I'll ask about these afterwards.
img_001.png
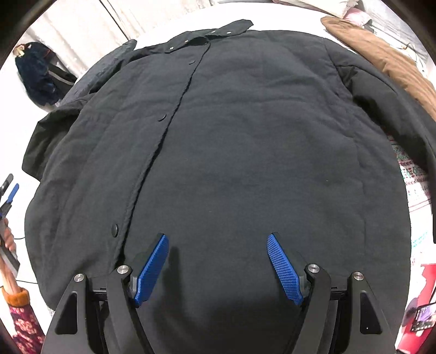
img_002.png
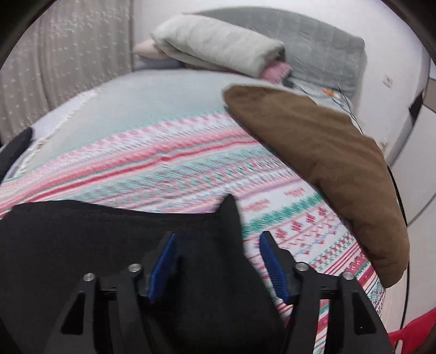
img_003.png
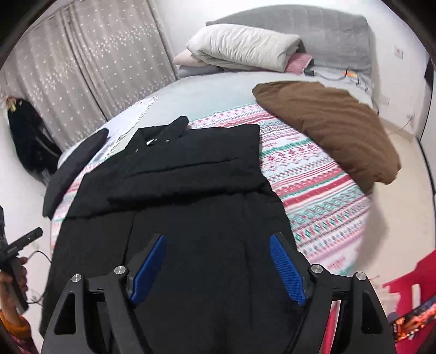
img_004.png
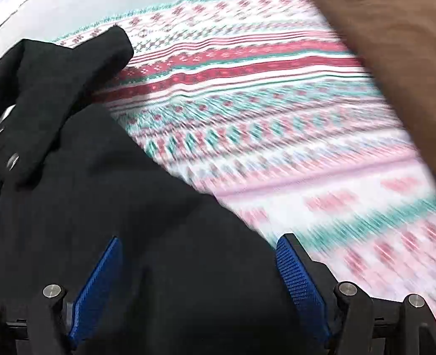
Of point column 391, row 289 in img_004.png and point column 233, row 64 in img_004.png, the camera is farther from point column 233, row 64 in img_004.png.
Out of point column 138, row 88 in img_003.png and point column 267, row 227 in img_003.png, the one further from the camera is point column 138, row 88 in img_003.png.
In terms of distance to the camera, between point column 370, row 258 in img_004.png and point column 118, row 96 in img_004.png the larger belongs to point column 118, row 96 in img_004.png.
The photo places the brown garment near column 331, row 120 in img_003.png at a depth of 13.7 inches.
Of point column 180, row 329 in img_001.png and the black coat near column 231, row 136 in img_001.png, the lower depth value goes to point column 180, row 329 in img_001.png.
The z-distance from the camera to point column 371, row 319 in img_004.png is 2.3 inches.
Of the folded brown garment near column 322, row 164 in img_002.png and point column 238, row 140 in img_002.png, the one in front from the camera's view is the folded brown garment near column 322, row 164 in img_002.png.
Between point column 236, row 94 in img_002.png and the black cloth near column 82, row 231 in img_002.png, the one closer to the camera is the black cloth near column 82, row 231 in img_002.png.
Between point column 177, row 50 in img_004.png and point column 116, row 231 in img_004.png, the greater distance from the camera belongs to point column 177, row 50 in img_004.png.
